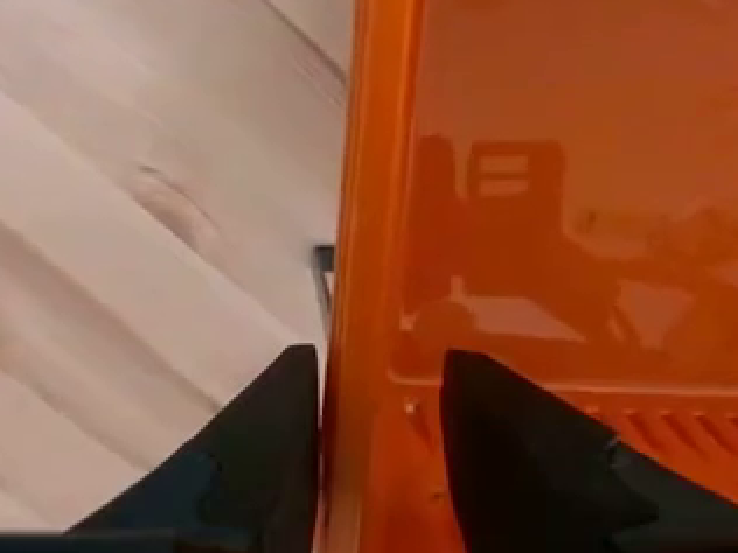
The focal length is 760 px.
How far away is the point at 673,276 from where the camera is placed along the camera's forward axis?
203 millimetres

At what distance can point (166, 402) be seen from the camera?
0.317 meters

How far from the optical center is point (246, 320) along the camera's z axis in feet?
1.024

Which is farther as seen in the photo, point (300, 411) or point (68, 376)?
point (68, 376)

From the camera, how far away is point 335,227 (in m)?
0.305

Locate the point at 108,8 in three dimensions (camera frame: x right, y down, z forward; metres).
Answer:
(-0.098, -0.101, 0.273)

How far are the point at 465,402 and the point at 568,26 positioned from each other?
0.402 feet

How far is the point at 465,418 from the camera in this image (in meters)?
0.094

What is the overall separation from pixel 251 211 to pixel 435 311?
0.421ft

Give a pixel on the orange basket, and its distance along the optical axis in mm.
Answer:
(697, 169), 197 mm

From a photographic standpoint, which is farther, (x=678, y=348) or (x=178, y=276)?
(x=178, y=276)

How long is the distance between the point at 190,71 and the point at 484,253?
151 millimetres

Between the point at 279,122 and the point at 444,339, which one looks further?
the point at 279,122

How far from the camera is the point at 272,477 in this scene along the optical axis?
0.068 m

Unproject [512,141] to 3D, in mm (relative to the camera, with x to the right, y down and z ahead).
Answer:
(35, -33, 188)

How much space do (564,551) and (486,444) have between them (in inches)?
0.75

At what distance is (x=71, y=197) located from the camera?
290 millimetres

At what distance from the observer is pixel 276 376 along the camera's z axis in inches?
3.63
